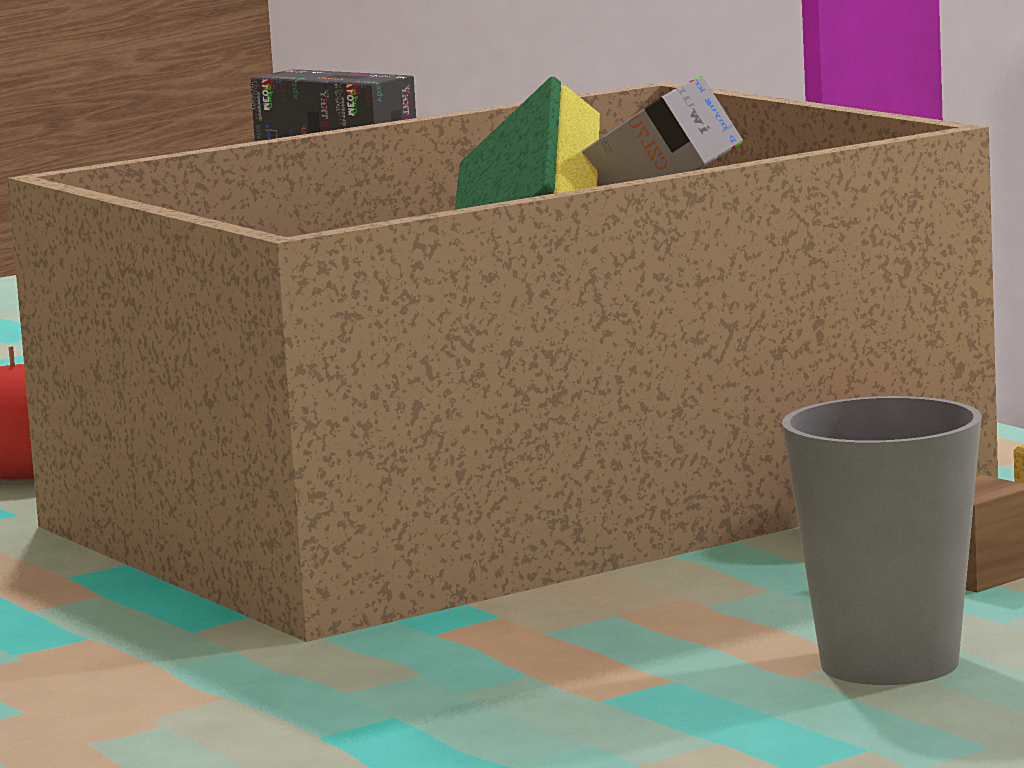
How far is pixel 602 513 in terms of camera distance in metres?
1.531

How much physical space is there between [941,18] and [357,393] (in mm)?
3824

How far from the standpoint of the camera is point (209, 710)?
1373 millimetres

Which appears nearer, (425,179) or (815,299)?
(815,299)

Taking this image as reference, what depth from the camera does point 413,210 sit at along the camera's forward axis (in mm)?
1749

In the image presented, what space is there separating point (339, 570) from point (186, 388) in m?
0.115

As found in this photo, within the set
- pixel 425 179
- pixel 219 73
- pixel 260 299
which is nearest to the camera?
pixel 260 299

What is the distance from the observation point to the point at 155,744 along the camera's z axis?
4.379 feet

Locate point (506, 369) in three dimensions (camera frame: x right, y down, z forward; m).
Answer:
(-0.002, -0.006, 1.492)

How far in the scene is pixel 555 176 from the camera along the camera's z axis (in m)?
1.584

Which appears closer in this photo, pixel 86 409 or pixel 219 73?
pixel 86 409

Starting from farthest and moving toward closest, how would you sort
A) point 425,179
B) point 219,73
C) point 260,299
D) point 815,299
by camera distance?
point 219,73, point 425,179, point 815,299, point 260,299

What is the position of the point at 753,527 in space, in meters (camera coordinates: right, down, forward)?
(0.110, 0.065, 1.579)

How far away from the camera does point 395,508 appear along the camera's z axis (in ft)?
4.829

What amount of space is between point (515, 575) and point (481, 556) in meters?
0.021

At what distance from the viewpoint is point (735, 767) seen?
127.1cm

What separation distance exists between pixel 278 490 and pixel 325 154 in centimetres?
30.4

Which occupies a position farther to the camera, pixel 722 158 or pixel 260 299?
pixel 722 158

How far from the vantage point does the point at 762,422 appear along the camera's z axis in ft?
5.160

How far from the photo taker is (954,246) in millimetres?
1619

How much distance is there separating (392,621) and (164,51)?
14.311 ft

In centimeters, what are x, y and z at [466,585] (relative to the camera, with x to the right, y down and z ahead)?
(-2.0, 8.7, 149.8)
